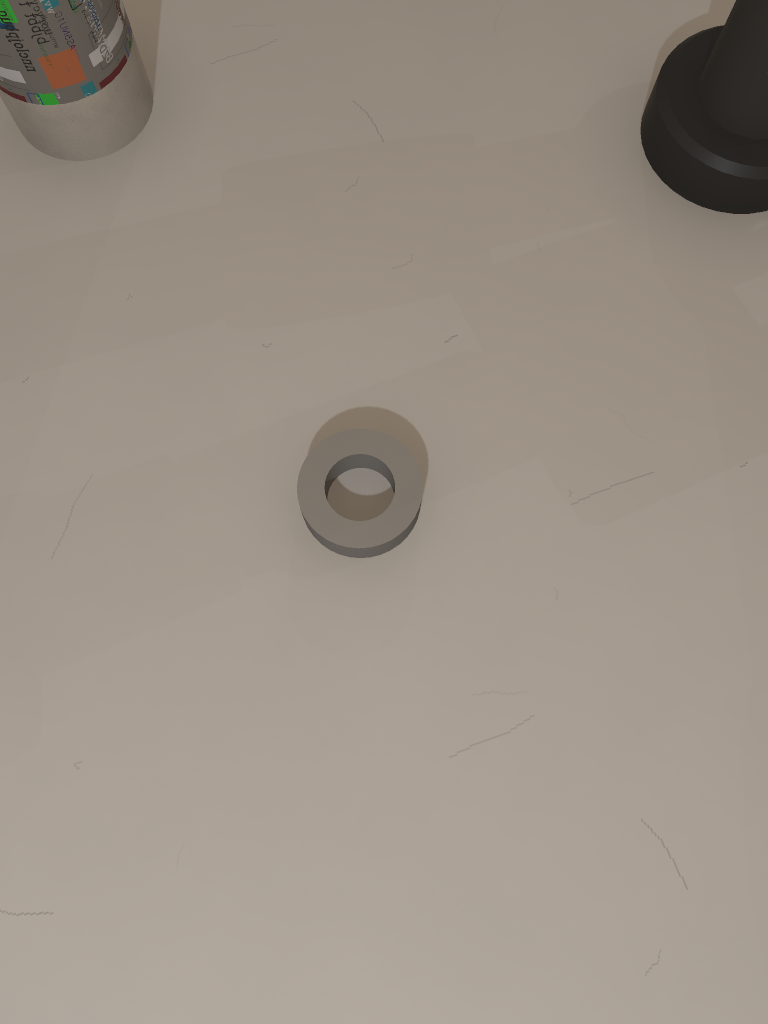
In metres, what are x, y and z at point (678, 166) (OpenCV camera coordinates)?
(0.151, -0.177, 0.421)

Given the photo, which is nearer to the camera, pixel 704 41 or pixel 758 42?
pixel 758 42

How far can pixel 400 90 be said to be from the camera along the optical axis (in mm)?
458

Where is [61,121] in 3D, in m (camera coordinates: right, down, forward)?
(-0.164, -0.198, 0.417)

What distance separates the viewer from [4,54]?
37.8 cm

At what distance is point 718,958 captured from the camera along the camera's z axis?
1.100ft

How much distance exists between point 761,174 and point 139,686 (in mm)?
384

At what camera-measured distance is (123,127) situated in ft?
1.43

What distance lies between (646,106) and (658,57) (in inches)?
1.95

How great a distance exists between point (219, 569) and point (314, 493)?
58 mm

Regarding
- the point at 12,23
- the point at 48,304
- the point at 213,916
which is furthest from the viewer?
the point at 48,304

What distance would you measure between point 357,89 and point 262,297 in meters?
0.14

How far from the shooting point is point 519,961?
33.5cm

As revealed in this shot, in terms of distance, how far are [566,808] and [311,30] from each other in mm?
436

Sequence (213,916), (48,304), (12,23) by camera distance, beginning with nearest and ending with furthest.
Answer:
(213,916)
(12,23)
(48,304)

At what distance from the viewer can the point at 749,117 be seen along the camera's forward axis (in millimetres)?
397

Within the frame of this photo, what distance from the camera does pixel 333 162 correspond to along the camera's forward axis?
44.5cm

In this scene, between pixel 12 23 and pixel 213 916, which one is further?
pixel 12 23

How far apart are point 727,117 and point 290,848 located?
0.40 metres

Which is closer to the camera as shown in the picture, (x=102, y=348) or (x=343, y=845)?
(x=343, y=845)

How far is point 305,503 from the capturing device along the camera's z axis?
37.0cm

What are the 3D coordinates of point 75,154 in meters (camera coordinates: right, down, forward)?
(-0.165, -0.191, 0.440)

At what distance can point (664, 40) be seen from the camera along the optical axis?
468 millimetres
